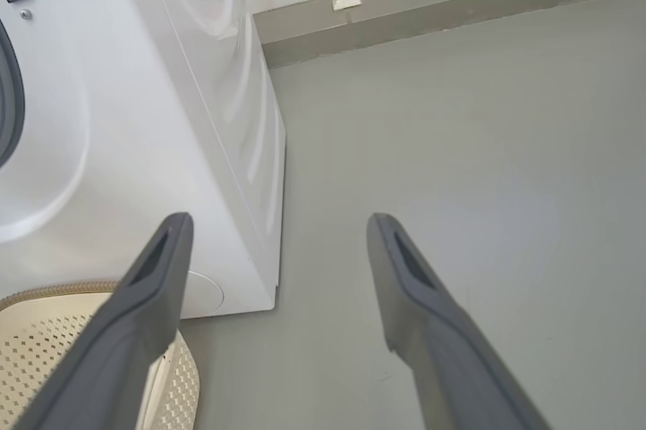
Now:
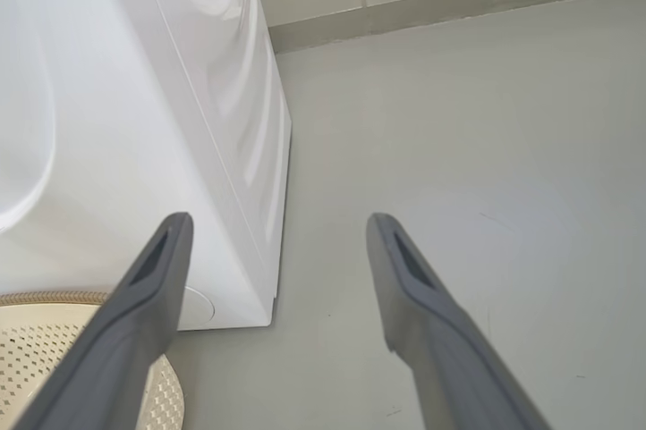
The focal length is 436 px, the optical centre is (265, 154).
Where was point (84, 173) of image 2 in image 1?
[112, 173]
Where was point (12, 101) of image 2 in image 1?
[51, 112]
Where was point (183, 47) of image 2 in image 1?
[194, 63]
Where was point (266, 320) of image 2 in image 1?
[270, 305]
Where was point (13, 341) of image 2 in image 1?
[41, 334]
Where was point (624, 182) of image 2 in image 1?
[584, 171]
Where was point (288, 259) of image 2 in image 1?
[288, 252]
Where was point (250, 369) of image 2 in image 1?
[258, 348]
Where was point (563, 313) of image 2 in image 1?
[530, 284]
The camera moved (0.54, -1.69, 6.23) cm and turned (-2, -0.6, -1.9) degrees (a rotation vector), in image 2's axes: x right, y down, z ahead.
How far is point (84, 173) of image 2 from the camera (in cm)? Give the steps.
Match in image 1: (112, 173)
Lens distortion: small
With the camera's turn undone = (112, 173) rotated by (2, 0.6, 1.9) degrees = (117, 153)
Disparity in x = 117 - 84 = 33 px
Pixels from centre = 117 - 265 = -148 px
Depth = (focal length · move right - pixels from centre · move ahead) / disparity = (436 · 0.54 - (-148) · 6.23) / 33 = (235.44 - (-922.04)) / 33 = 1157.48 / 33 = 35.1 cm
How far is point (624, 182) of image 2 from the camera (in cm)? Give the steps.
Match in image 1: (584, 171)
Lens distortion: too large to triangulate
Depth ≈ 50.3 cm
